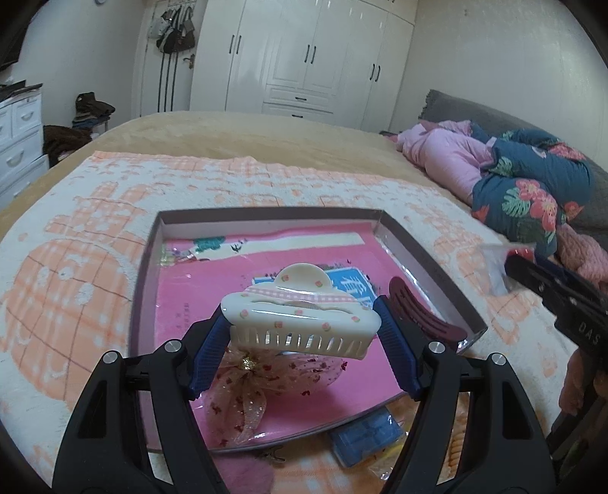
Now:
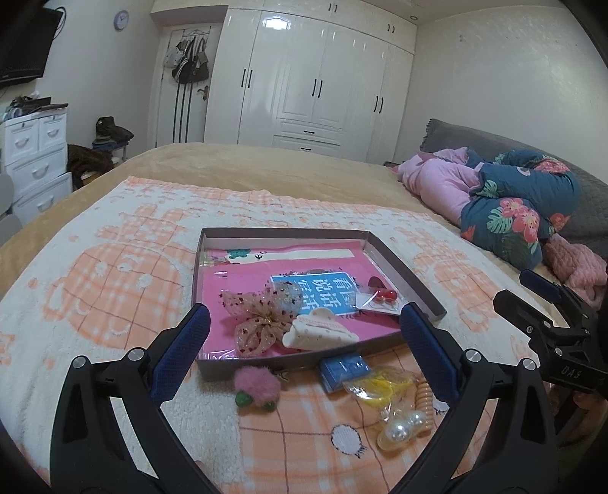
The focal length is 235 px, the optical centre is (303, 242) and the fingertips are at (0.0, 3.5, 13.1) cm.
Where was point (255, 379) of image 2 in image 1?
[236, 477]
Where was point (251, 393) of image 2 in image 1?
[232, 492]
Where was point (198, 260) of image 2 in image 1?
[147, 257]
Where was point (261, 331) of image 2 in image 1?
[242, 392]
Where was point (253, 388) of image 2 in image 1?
[234, 487]
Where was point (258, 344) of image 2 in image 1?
[240, 420]
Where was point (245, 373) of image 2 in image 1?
[224, 465]
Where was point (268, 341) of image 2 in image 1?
[255, 410]
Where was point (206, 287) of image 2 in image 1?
[161, 300]
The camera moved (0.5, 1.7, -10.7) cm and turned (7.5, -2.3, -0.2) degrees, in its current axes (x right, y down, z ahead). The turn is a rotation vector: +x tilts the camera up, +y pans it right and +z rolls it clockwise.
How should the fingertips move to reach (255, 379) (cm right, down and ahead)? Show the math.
Same point in image 1: (236, 477)
Lens distortion: too large to triangulate
Depth: about 16.0 cm
Right of the camera: about -3.8 cm
Down from the camera: about 10.9 cm
Offset = (right, down, depth) - fingertips = (-3.8, 10.9, 16.0) - (0.0, 3.5, 13.1) = (-3.8, 7.4, 2.9) cm
Would closing now pinch that exact spot? no
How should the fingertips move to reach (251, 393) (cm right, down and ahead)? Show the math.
Same point in image 1: (232, 492)
Lens distortion: too large to triangulate
Depth: about 15.2 cm
Right of the camera: about -4.1 cm
Down from the camera: about 11.8 cm
Offset = (right, down, depth) - fingertips = (-4.1, 11.8, 15.2) - (0.0, 3.5, 13.1) = (-4.1, 8.3, 2.1) cm
Would closing now pinch that exact spot? no
